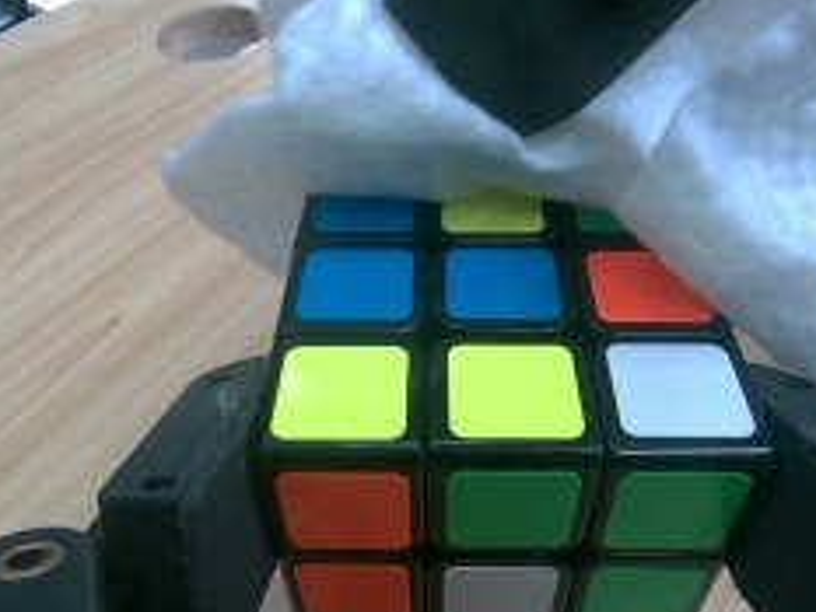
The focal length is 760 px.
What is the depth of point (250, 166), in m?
0.099
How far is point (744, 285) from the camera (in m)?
0.096
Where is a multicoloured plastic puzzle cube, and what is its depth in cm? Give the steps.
Position in the image: (513, 449)
Opposite edges: (261, 431), (765, 444)
Apparent size = sqrt((765 - 261)^2 + (444 - 431)^2) = 504 px
Actual size ≈ 4.9 cm
Distance from the camera = focal length * actual size / apparent size = 760 * 4.9 / 504 = 7.4 cm
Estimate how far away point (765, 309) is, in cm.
10.0
